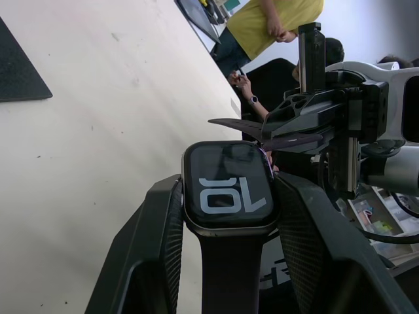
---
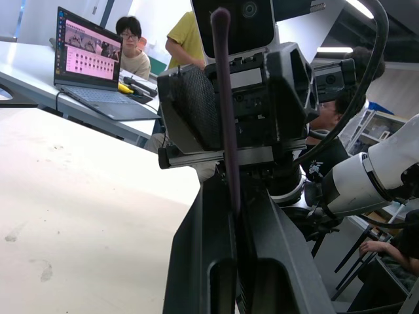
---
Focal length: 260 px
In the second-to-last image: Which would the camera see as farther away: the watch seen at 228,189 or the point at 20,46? The farther one is the point at 20,46.
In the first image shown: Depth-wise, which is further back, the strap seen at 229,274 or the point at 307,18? The point at 307,18.
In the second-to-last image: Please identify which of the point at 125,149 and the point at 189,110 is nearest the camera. Looks like the point at 125,149.
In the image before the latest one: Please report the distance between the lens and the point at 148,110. Maybe 10 inches.
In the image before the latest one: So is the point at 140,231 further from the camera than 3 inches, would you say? No
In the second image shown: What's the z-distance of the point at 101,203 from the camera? About 14 inches.
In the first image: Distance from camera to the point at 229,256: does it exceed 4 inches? No
